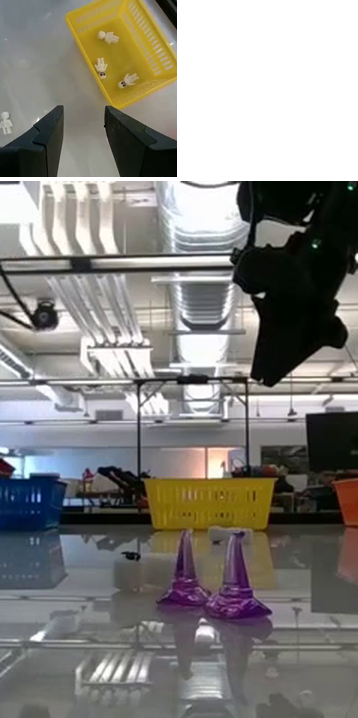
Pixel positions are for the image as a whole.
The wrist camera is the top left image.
How far above or below the gripper's pointing line is the white skeleton near <5, 122> in the wrist camera image in centimetres?
Down by 8.3 centimetres.
What direction, left or right, puts the gripper in line with the white skeleton near <5, 122>?
Left.
Tell me which way, left or right, the TCP should go for the yellow basket near <140, 46>.
Right.
Along the gripper's pointing direction, how far is the fingertip plane from the yellow basket near <140, 46> in centimetres?
17.6 centimetres.
Robot, how far up or down in your own frame do you need to shift to line up with the yellow basket near <140, 46> in centimetres?
Up by 2.6 centimetres.
